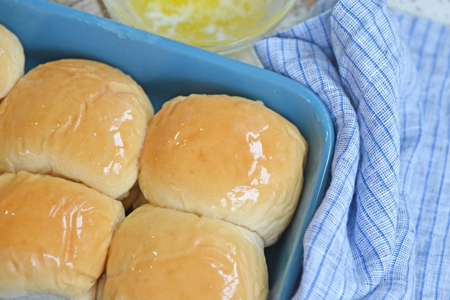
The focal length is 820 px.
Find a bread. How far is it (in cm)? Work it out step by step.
Location: (225, 162)
Edge pixels: (145, 137), (301, 186)
Size in the image = sqrt((301 - 145)**2 + (186 - 137)**2) = 164 px
Physical size ~ 7.3 cm
Distance from the camera = focal length * physical size / size in the image = 820 * 7.3 / 164 = 36.5 cm
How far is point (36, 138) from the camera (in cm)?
36.6
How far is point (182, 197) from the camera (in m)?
0.362
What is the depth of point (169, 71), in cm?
39.7
